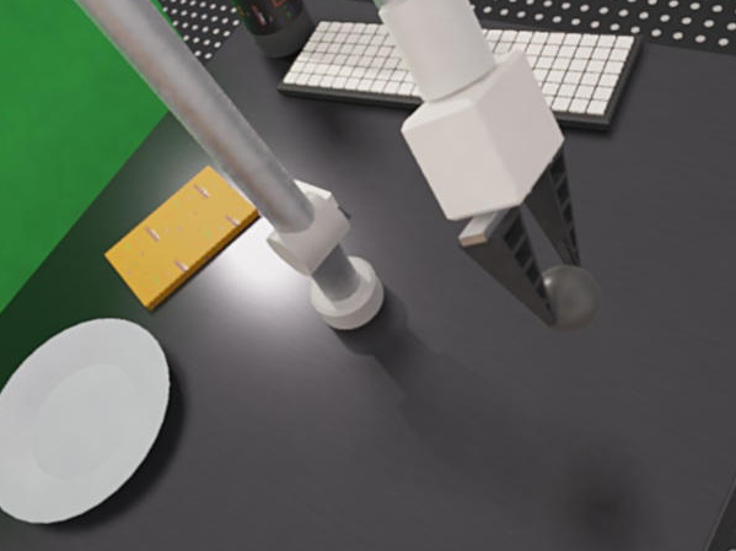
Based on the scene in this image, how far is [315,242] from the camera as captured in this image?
67.7 centimetres

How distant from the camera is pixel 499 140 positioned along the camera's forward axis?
379 millimetres

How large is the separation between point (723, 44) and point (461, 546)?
167.6cm

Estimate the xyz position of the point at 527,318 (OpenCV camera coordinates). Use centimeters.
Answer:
(14.9, 4.0, 72.5)

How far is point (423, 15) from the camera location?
1.219ft

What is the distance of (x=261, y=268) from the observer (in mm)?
864

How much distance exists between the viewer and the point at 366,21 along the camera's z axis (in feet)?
3.419

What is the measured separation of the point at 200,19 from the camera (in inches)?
106.46

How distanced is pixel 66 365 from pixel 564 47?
0.674 meters

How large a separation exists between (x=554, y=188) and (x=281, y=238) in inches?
11.60

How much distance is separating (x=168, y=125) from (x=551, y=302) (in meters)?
0.770

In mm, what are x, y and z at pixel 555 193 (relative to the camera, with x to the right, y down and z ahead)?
(107, -47, 443)

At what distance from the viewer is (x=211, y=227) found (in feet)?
2.986

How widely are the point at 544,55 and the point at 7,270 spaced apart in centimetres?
99.0

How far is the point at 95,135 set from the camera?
4.578 feet

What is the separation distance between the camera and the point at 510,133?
0.388 metres

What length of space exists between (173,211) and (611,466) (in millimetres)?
591

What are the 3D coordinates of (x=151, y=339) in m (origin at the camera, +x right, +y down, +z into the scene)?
(-0.237, 0.070, 0.831)
